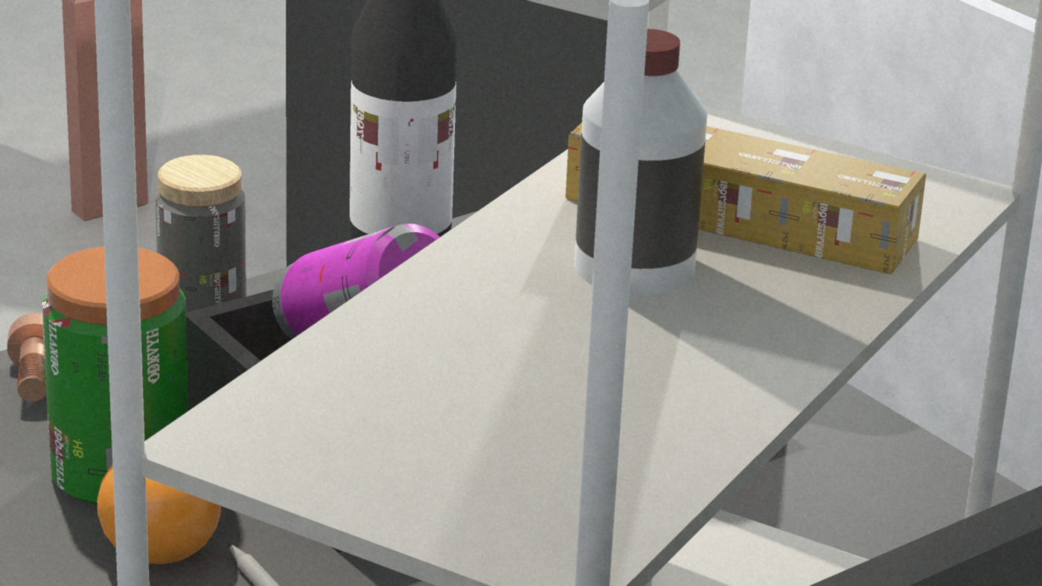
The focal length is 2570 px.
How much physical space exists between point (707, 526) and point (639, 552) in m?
0.524

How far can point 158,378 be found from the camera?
1.587 meters

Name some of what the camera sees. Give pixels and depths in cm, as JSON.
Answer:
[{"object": "bottle", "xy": [657, 175], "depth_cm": 127.1}, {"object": "box", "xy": [801, 199], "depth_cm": 133.7}]

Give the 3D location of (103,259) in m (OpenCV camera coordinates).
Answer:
(-0.261, -0.021, 1.606)

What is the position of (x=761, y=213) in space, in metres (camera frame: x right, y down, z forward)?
(0.126, -0.042, 1.350)

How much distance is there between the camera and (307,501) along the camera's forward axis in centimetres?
111.8

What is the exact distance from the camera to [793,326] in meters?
1.279

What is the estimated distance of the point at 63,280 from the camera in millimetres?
1578

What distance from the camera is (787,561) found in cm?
158.0

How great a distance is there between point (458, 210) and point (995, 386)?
2018 mm

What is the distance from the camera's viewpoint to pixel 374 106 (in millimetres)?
1840

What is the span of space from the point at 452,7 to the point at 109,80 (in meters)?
2.276

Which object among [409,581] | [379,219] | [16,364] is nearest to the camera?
[409,581]

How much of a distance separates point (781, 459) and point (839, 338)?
0.447m

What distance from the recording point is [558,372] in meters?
1.227

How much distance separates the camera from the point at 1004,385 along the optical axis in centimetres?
148.4

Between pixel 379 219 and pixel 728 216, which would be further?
pixel 379 219

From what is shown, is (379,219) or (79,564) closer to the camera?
(79,564)
